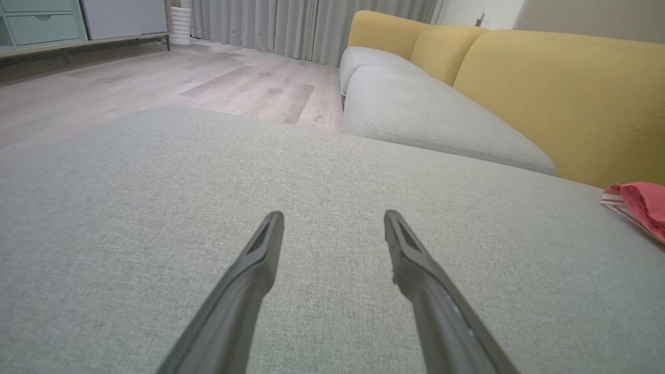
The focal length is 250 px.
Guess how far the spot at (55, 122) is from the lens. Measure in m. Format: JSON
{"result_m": 0.996}

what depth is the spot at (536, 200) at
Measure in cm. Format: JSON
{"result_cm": 33.6}

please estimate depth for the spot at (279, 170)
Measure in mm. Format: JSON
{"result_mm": 290}

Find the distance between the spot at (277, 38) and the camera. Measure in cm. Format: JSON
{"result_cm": 326.8}

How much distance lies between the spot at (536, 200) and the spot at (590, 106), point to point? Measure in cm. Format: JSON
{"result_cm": 58.7}

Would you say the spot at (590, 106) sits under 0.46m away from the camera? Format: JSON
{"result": false}

